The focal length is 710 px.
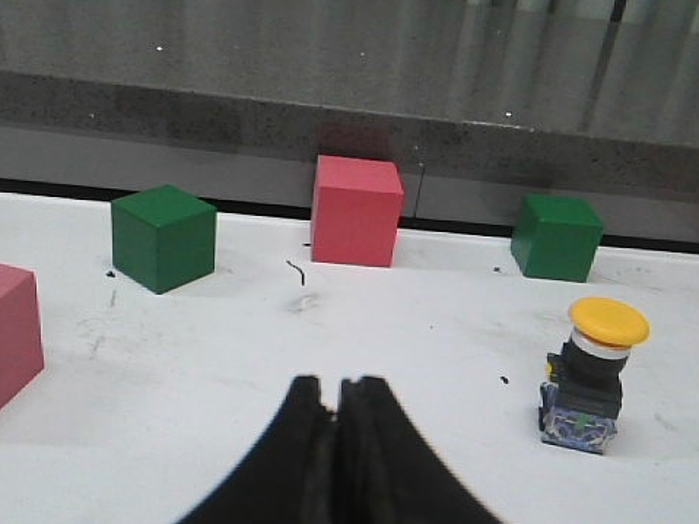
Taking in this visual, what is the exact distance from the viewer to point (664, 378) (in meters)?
0.447

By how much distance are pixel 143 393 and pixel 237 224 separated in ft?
0.689

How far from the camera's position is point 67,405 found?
1.174 ft

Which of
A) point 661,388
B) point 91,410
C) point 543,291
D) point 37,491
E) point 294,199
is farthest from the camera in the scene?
point 294,199

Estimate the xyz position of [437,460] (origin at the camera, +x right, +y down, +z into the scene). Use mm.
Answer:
(11, 25, 92)

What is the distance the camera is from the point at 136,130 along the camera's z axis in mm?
541

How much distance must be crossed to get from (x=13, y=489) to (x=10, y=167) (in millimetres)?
322

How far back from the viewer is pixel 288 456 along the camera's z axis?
0.302 feet

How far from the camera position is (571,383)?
36.4 cm

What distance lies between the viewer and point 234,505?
0.254 feet

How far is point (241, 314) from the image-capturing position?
17.62 inches

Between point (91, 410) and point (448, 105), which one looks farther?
point (448, 105)

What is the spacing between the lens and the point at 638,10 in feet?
3.758

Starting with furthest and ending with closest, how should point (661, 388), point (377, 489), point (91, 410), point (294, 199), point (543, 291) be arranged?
1. point (294, 199)
2. point (543, 291)
3. point (661, 388)
4. point (91, 410)
5. point (377, 489)

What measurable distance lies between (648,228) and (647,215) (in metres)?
0.013

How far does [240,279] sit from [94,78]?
188 mm

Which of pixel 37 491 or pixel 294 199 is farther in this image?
pixel 294 199

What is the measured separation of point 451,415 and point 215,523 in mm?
328

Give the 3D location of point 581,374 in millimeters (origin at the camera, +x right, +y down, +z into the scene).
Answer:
(117, 57, 361)

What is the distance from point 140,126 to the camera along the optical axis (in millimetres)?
539

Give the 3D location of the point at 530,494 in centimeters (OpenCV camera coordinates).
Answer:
(8.7, 11.1, 34.5)

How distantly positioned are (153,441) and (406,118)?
31.0cm

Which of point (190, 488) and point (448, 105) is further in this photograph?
point (448, 105)
